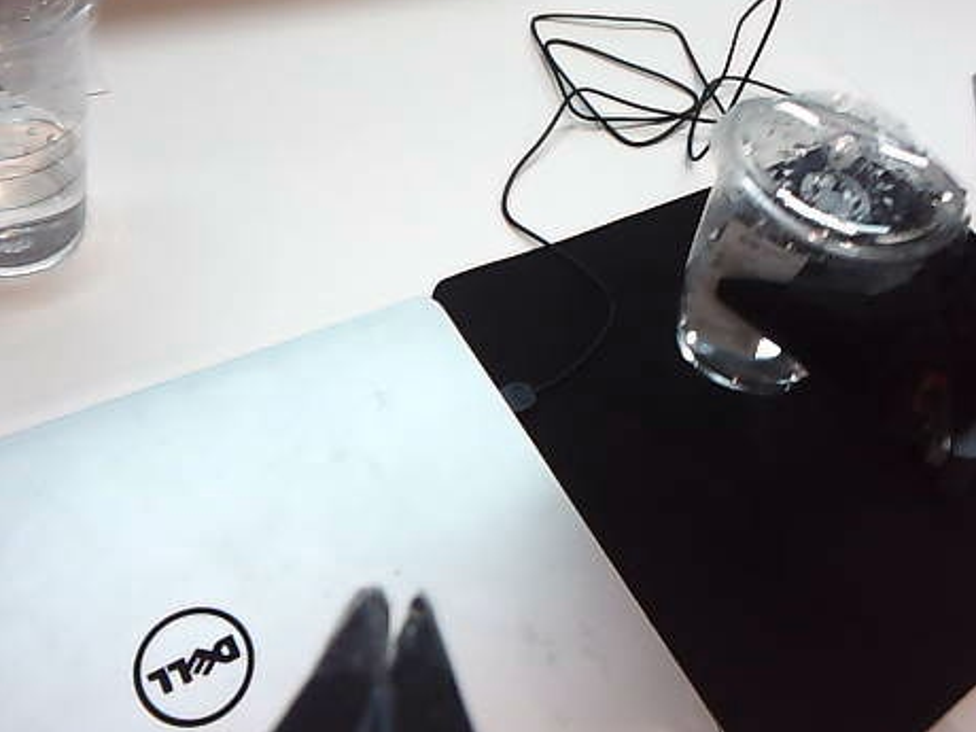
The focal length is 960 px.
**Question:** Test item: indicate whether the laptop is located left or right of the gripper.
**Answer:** Left

